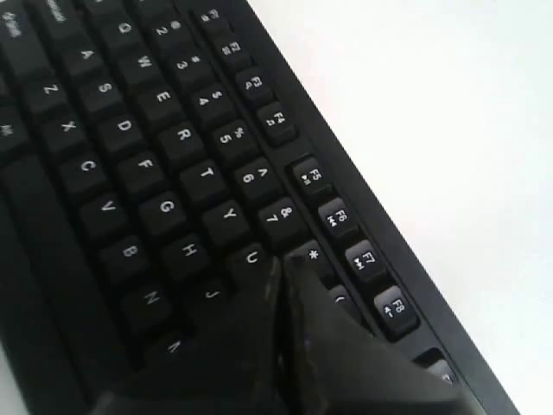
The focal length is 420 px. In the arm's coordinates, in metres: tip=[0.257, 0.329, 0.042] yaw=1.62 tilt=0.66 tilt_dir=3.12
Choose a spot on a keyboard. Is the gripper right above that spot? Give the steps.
Keyboard: at (169, 157)
Going straight down, the gripper lands at: (273, 312)
Error right in the picture ~ -0.040 m
Error up in the picture ~ 0.057 m
Picture right, in the arm's axes = (cos(yaw), sin(yaw)) = (cos(1.62), sin(1.62)) = (-0.049, 0.999)
Picture up, in the arm's axes = (-sin(yaw), cos(yaw)) = (-0.999, -0.049)
Move = error right * picture right + error up * picture up = -0.040 * (-0.049, 0.999) + 0.057 * (-0.999, -0.049) = (-0.055, -0.043) m
Target = tip + move = (0.257, 0.329) + (-0.055, -0.043) = (0.202, 0.286) m
Length of the move = sqrt((-0.055)**2 + (-0.043)**2) = 0.070 m
Lined up (within 0.02 m)? 0.070 >= 0.02, so no
